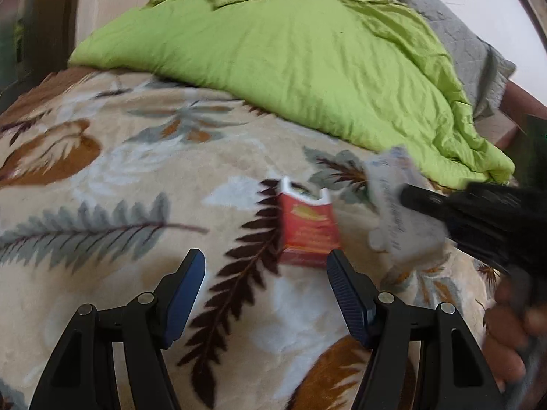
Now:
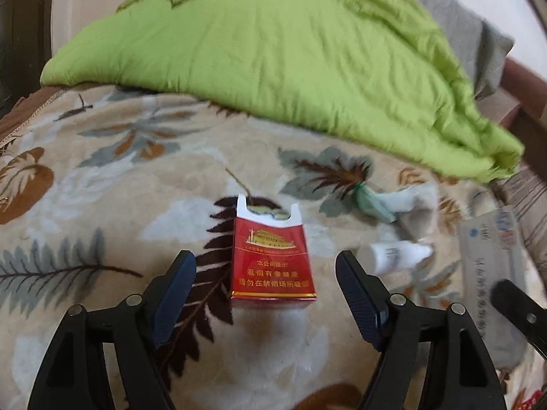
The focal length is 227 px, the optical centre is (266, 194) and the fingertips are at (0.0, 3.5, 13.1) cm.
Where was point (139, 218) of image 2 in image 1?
[203, 185]
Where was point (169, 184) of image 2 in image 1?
[226, 162]
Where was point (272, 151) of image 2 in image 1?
[298, 148]
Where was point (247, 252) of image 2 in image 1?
[292, 220]
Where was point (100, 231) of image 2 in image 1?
[163, 194]
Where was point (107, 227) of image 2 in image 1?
[170, 191]
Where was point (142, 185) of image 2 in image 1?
[204, 159]
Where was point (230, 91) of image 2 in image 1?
[263, 93]
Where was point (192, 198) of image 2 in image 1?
[245, 176]
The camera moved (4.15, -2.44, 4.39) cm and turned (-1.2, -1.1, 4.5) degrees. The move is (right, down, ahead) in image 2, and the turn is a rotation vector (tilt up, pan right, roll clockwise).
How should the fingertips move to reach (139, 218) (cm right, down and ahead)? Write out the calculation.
Match in image 1: (203, 185)
Lens distortion: too large to triangulate
Depth by eye ≈ 14.8 cm
Right of the camera ≈ -9.3 cm
Down from the camera ≈ 1.8 cm
From the fingertips = (right, down, depth) − fingertips = (-9.3, 1.8, 14.8) − (0.0, 3.5, 13.1) = (-9.3, -1.7, 1.7) cm
Between the fingers? no
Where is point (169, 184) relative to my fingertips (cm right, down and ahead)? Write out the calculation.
Match in image 1: (226, 162)
Lens distortion: too large to triangulate
Depth by eye ≈ 17.2 cm
Right of the camera ≈ -7.9 cm
Down from the camera ≈ -0.8 cm
From the fingertips = (right, down, depth) − fingertips = (-7.9, -0.8, 17.2) − (0.0, 3.5, 13.1) = (-7.9, -4.3, 4.1) cm
Between the fingers? no
